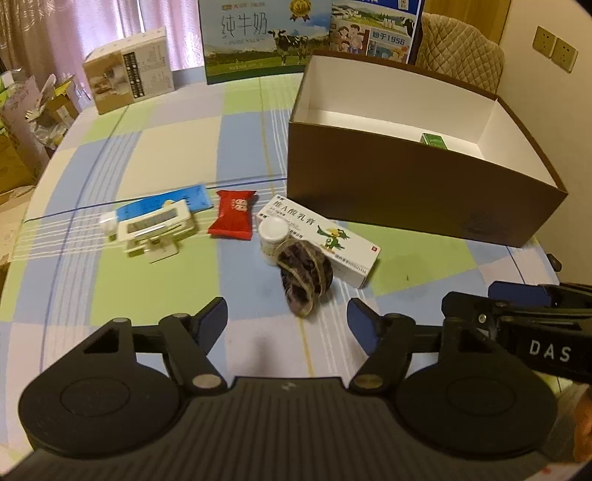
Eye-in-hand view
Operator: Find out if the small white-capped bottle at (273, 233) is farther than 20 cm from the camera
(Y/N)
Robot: Y.
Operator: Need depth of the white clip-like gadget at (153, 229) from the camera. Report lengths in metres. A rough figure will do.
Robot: 0.26 m.
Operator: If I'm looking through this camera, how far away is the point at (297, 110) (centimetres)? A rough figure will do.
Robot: 24 cm.
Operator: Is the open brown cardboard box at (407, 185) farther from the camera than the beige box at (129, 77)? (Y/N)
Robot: N.
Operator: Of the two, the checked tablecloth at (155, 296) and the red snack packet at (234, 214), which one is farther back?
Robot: The red snack packet.
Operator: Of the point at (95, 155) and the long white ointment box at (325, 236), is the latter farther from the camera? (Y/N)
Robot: N.
